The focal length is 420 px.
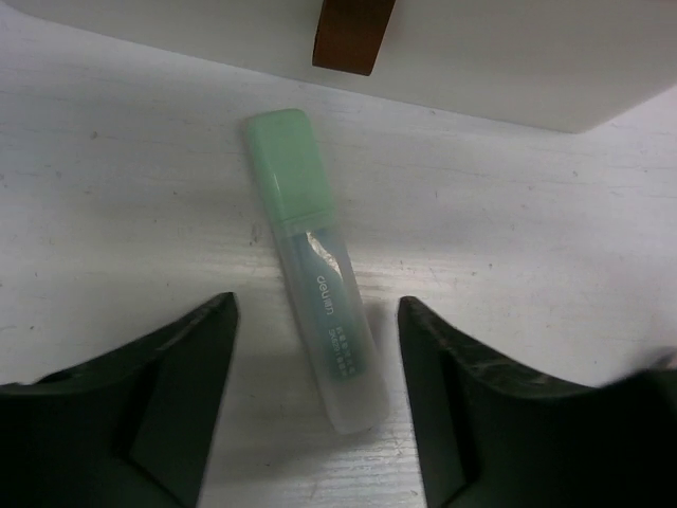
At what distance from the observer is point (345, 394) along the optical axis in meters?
0.149

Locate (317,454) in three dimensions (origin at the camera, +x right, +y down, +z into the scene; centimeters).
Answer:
(-0.5, 7.3, 15.4)

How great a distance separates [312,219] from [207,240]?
0.041 metres

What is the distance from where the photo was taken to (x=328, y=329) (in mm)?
150

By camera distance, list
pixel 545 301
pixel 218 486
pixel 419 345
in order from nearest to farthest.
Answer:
pixel 419 345 → pixel 218 486 → pixel 545 301

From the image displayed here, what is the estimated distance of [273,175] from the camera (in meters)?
0.151

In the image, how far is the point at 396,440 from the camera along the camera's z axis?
159 millimetres

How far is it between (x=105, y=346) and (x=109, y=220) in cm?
4.5

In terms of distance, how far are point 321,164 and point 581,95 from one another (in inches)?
4.08

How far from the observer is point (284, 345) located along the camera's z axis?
0.156 m

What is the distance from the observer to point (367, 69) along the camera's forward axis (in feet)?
0.452

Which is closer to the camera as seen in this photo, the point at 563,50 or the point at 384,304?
the point at 563,50

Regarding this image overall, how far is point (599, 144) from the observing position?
0.192m

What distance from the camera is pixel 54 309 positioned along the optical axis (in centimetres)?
14.5

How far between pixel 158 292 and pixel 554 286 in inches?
6.41

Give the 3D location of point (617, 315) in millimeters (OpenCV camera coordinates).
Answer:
(127, 26, 183)

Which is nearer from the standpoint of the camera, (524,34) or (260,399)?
(524,34)
